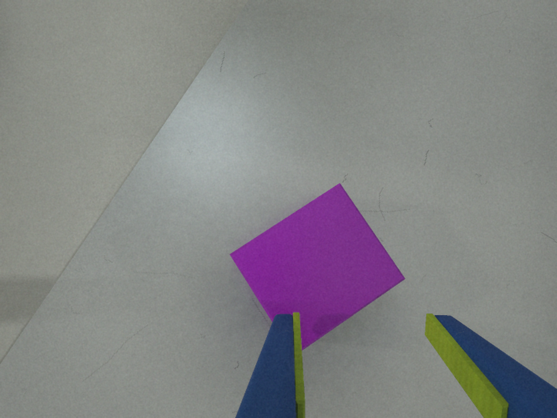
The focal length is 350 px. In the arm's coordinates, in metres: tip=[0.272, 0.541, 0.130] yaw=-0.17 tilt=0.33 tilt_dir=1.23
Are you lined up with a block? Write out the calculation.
Block: at (318, 265)
Going straight down, the gripper lands at: (339, 307)
Gap right in the image ≈ -0.012 m
Gap up in the image ≈ 0.017 m
Image right, in the arm's axes = (cos(yaw), sin(yaw)) = (cos(-0.17), sin(-0.17)) = (0.986, -0.169)
Image up, in the arm's axes = (-sin(yaw), cos(yaw)) = (0.169, 0.986)
Move = gap right × image right + gap up × image up = -0.012 × (0.986, -0.169) + 0.017 × (0.169, 0.986) = (-0.009, 0.019) m
Goal = tip + move = (0.272, 0.541) + (-0.009, 0.019) = (0.263, 0.560) m
Length of the move = √((-0.009)² + 0.019²) = 0.021 m
Lined up (within 0.02 m)? 0.021 ≥ 0.02, so no
